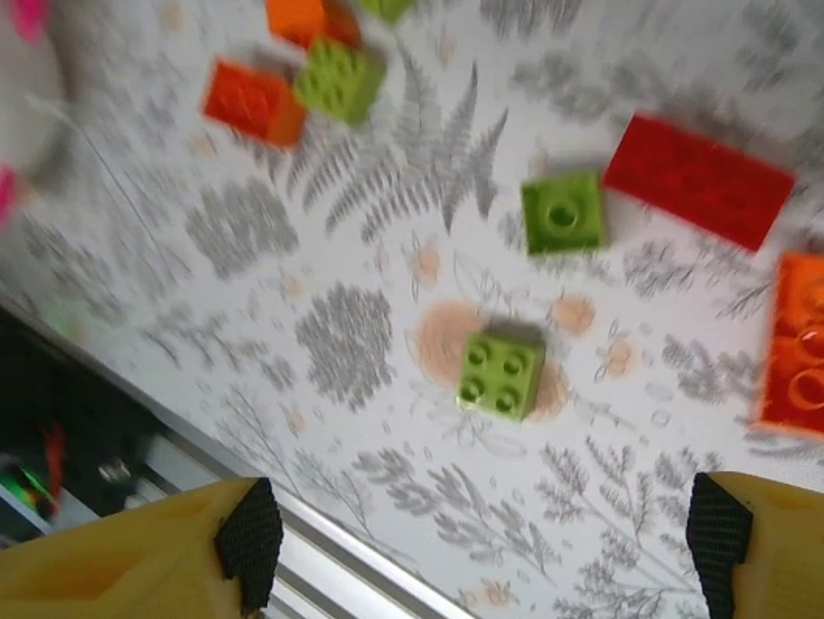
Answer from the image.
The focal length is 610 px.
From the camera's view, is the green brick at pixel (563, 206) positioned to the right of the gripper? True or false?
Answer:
true
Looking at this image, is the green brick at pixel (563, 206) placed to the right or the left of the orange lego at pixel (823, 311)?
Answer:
left
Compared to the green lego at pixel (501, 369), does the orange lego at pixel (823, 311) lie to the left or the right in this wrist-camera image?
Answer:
right
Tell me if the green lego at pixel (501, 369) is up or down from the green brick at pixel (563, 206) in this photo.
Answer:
down
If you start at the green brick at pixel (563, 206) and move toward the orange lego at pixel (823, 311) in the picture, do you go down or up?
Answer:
down
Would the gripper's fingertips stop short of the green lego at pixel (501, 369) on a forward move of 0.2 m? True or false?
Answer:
false
